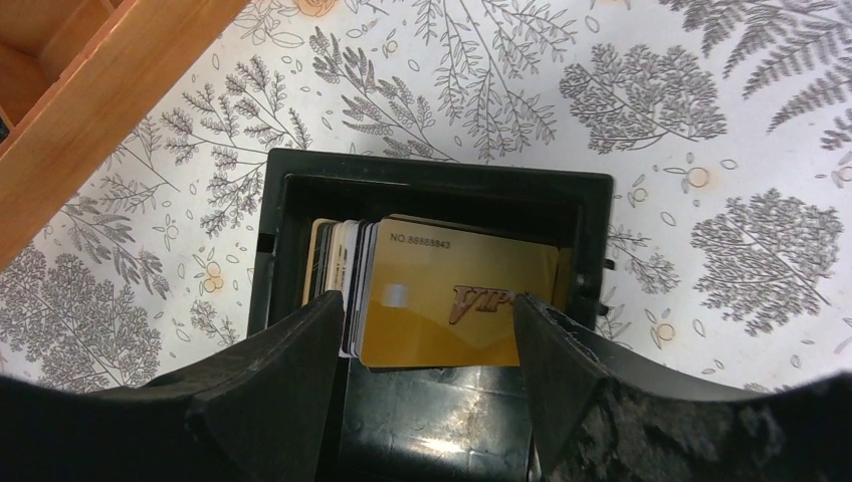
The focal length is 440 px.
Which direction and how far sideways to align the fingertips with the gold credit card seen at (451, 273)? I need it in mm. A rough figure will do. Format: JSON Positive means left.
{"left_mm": -9}
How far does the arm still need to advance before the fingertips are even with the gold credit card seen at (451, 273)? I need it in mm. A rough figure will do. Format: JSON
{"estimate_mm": 19}
